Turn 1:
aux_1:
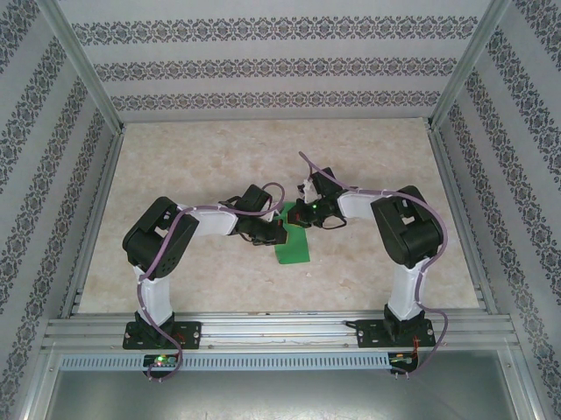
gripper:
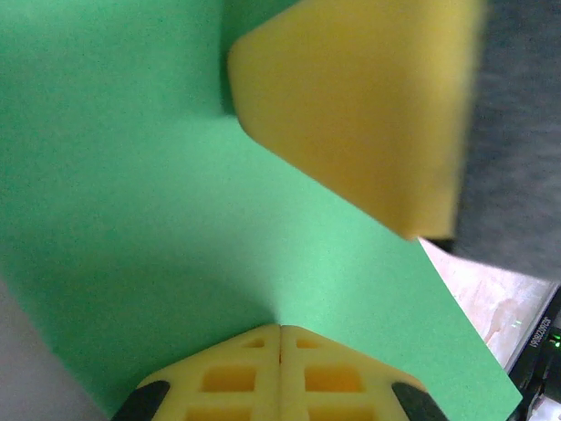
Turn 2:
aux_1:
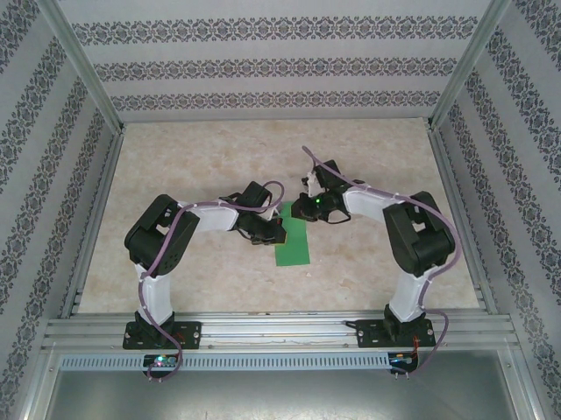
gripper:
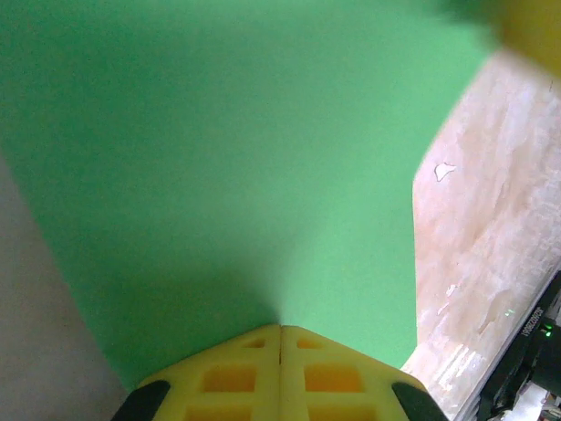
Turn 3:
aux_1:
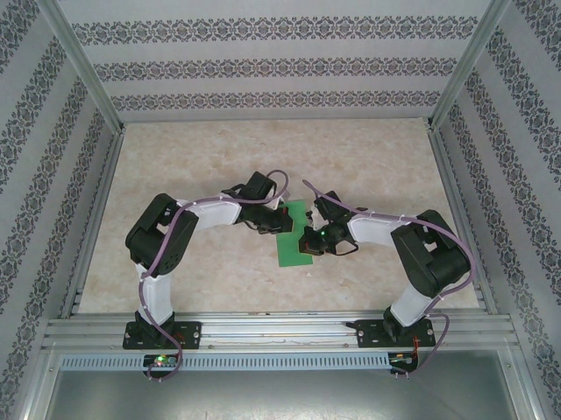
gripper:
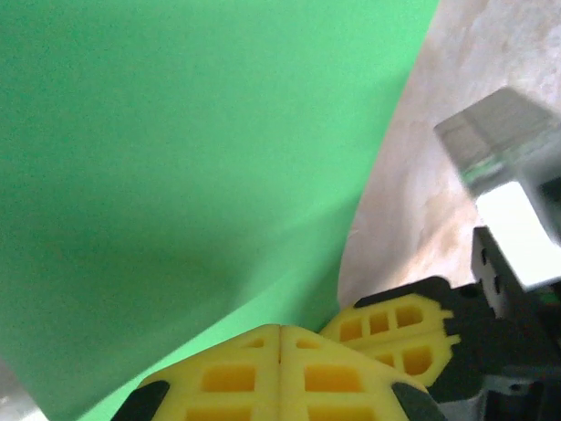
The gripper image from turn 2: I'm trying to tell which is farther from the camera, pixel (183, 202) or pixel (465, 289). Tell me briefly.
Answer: Farther: pixel (465, 289)
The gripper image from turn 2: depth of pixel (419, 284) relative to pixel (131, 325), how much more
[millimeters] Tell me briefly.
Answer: My estimate is 81 mm.
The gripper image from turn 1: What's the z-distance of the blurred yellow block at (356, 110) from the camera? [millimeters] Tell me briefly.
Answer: Around 41 mm.
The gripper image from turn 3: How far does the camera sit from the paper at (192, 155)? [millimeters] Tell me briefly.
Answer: About 97 mm from the camera.
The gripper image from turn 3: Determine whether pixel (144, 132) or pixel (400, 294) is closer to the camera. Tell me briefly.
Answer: Looks like pixel (144, 132).
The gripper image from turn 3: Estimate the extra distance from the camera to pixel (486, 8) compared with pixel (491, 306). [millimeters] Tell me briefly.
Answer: Close to 76 mm.
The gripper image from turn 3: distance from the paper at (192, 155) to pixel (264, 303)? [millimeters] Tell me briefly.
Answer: I get 59 mm.
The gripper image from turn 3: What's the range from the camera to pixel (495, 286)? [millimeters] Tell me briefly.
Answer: Somewhere near 130 mm.
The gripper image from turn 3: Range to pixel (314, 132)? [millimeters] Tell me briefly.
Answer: That's 128 mm.
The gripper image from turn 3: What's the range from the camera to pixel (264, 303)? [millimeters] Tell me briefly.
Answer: 128 mm from the camera.
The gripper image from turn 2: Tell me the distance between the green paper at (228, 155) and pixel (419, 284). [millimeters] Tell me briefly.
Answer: About 110 mm, straight-line.
